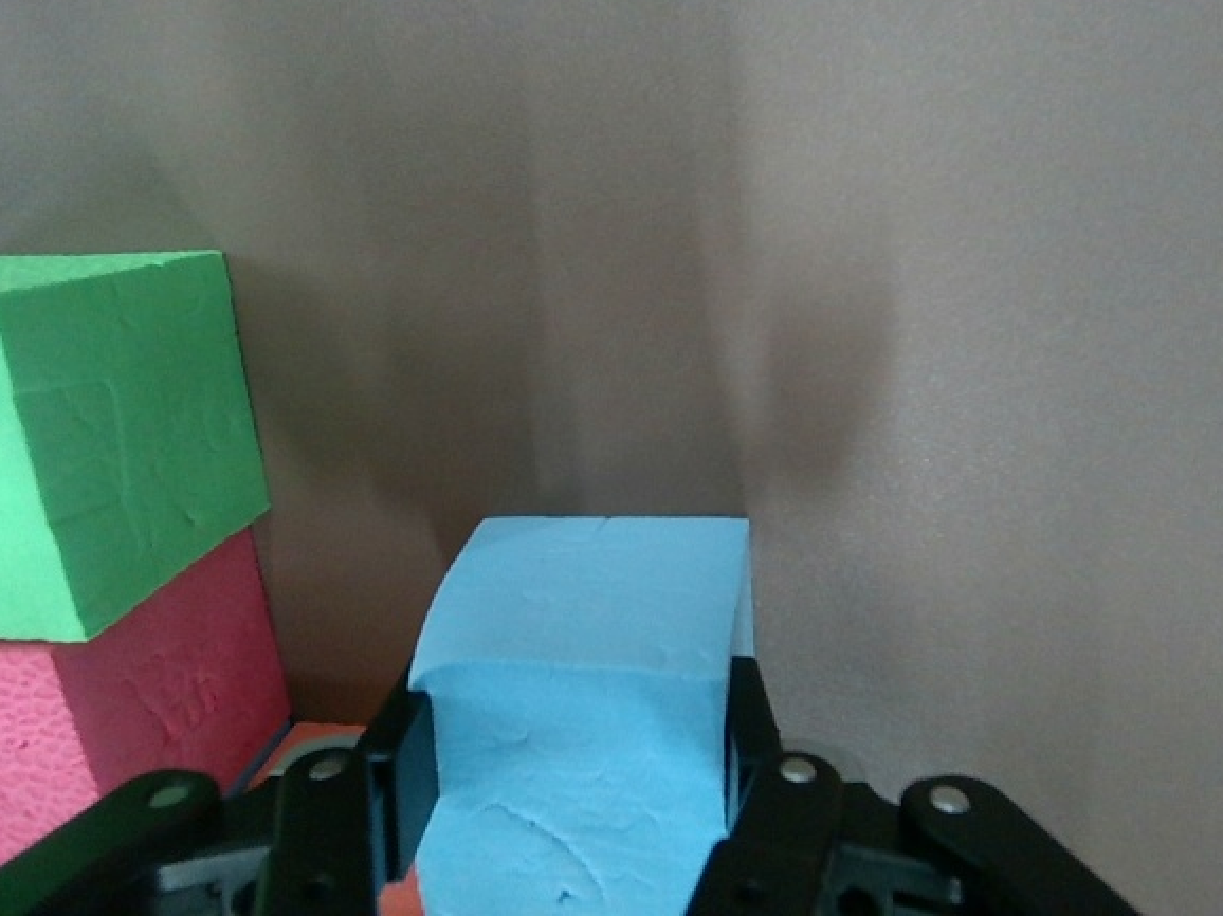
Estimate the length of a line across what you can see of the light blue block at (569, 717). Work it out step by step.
Physical size ≈ 4.7 cm
Endpoints: (436, 717), (722, 717)
Apparent size = 722 − 436 = 286 px
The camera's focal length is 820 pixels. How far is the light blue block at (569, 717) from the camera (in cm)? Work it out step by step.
Distance from the camera = focal length × physical size ÷ apparent size = 820 × 4.7 ÷ 286 = 13.5 cm
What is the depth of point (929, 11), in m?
0.145
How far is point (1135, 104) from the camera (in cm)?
14.5
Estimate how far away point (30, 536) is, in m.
0.135
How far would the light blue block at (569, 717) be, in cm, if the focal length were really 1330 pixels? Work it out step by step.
Distance from the camera = focal length × physical size ÷ apparent size = 1330 × 4.7 ÷ 286 = 21.9 cm
